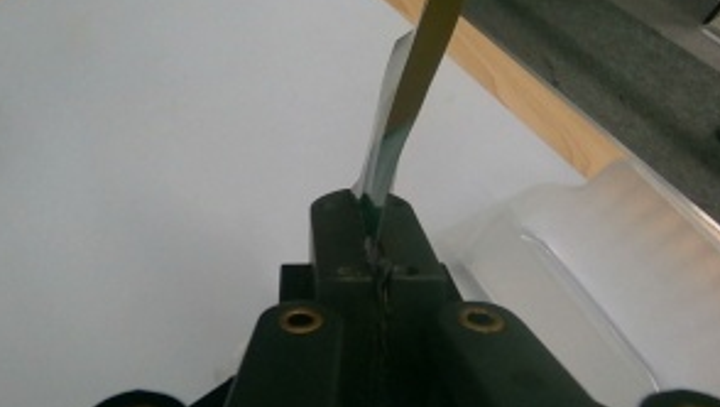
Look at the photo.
Query: Camera distance of the point at 691,15?
A: 27.2 cm
B: 154.4 cm
C: 86.6 cm
D: 48.6 cm
Result: B
Query: Is the point at 233,351 nearer than 20 cm to the camera or not?
A: No
B: Yes
Result: A
Query: Which is nearest the camera out of the point at 302,15 and the point at 657,99?
A: the point at 302,15
B: the point at 657,99
Result: A
Query: How much distance separates the camera from the point at 713,121?
A: 135.5 cm
B: 222.6 cm
Result: A
Query: How far from the point at 233,351 is the point at 236,177?
A: 2.6 cm
B: 26.2 cm
C: 12.2 cm
D: 5.7 cm
Result: C
Query: Quick one: depth of the point at 236,177?
A: 53.7 cm
B: 78.4 cm
C: 36.8 cm
D: 114.4 cm
Result: C
Query: Where along the depth axis is the point at 476,332, counting from the camera?
A: 7.1 cm
B: 4.8 cm
Result: A
